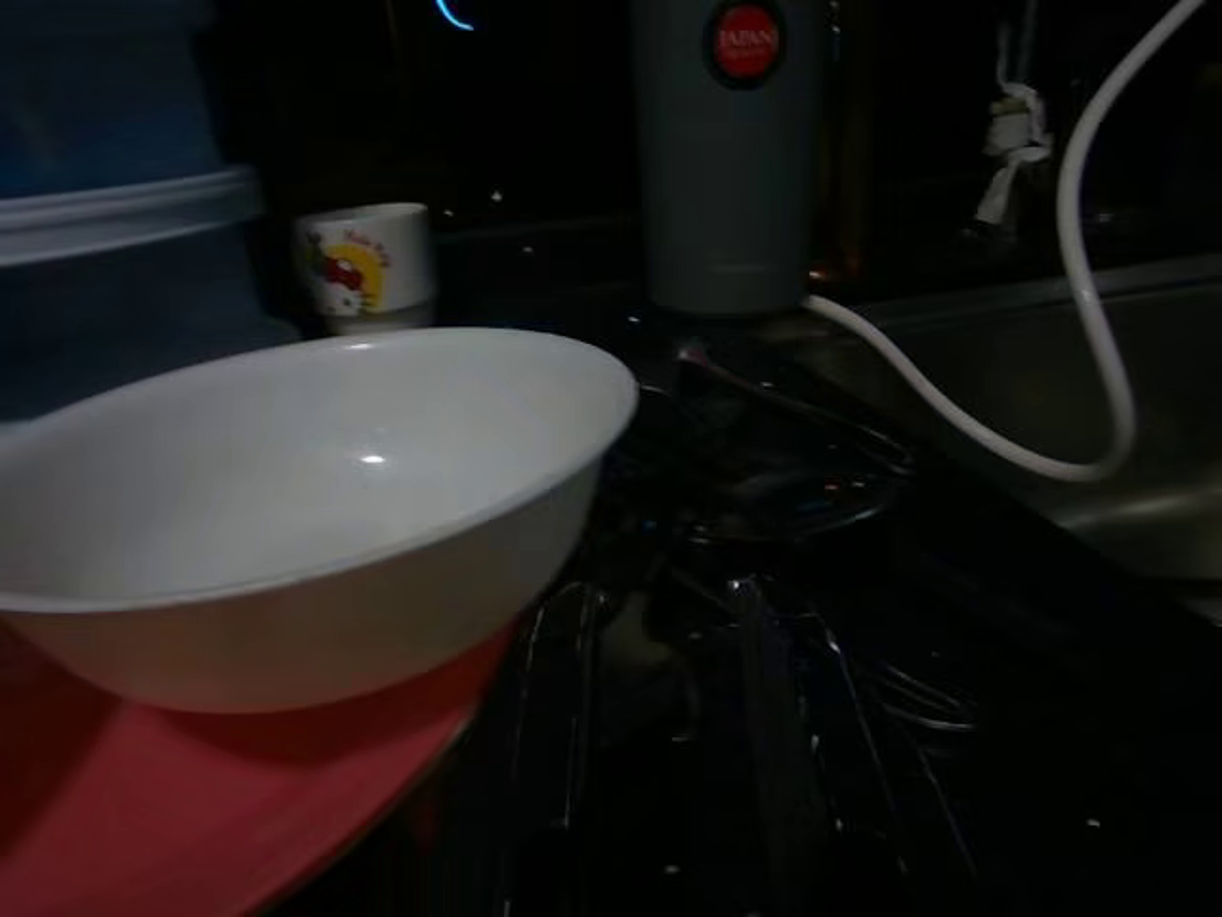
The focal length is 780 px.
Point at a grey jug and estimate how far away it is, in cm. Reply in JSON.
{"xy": [732, 155], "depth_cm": 46.5}
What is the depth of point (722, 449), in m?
0.291
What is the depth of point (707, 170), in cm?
47.1
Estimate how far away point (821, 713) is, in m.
0.079
